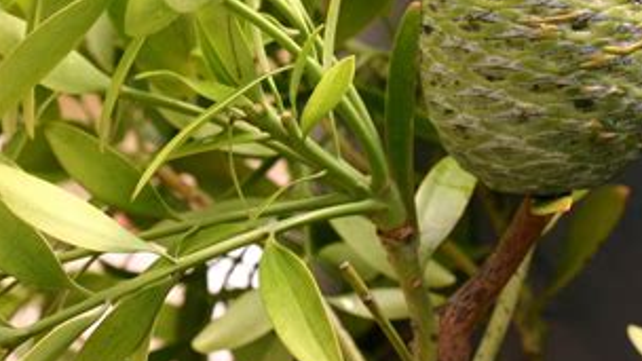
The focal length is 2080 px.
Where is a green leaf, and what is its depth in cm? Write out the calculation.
Location: (402, 100)
Endpoints: (400, 195), (410, 5)
Size in the image = sqrt((410 - 400)**2 + (195 - 5)**2) = 190 px
Real size ~ 7.0 cm
Depth = focal length * real size / size in the image = 2080 * 7.0 / 190 = 76.6 cm
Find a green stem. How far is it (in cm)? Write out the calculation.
Location: (199, 258)
Endpoints: (22, 330), (368, 199)
Size in the image = sqrt((368 - 22)**2 + (330 - 199)**2) = 370 px
Real size ~ 13.2 cm
Depth = focal length * real size / size in the image = 2080 * 13.2 / 370 = 74.2 cm
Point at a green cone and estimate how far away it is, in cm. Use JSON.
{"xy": [543, 47], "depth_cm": 72.6}
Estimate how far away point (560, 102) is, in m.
0.731
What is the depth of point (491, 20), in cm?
73.2
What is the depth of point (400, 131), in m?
0.764
